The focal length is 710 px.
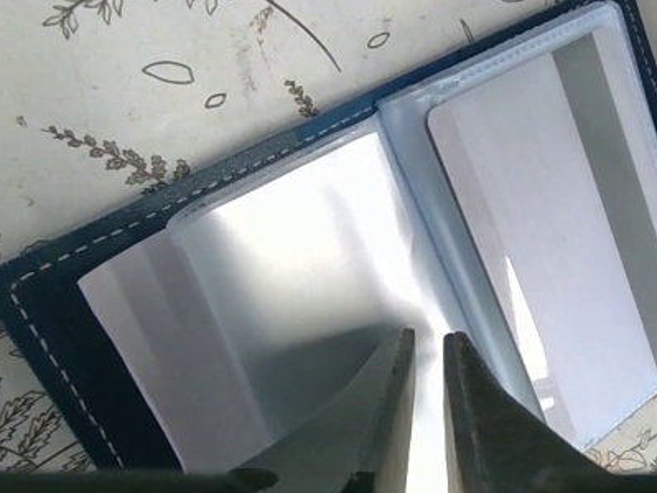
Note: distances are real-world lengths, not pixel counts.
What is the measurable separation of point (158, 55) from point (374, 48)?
0.043 metres

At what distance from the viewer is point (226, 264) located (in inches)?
4.95

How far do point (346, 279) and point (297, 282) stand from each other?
0.011m

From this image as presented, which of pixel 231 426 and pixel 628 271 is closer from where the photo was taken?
pixel 231 426

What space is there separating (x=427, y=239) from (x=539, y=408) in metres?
0.048

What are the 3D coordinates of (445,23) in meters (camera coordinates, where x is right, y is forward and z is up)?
(0.026, 0.155, 0.049)

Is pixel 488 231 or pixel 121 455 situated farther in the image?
pixel 488 231

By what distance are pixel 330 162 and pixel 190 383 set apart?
0.046 meters

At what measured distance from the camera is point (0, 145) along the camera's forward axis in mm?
123

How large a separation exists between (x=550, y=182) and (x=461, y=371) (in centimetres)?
5.8

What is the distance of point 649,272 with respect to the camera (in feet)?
0.539

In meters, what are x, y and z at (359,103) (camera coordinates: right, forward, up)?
(0.007, 0.145, 0.029)

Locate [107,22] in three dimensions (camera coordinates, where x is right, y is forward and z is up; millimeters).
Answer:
(-37, 128, 38)

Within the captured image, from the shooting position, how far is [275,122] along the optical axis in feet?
0.463

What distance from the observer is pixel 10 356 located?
0.410ft

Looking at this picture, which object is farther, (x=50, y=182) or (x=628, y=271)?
(x=628, y=271)

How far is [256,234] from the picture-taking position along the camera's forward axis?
0.128 m

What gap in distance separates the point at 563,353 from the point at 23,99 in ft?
0.385

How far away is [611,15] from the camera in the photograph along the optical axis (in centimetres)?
15.5

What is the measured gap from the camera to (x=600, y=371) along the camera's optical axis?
0.160 m

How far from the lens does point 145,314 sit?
120mm
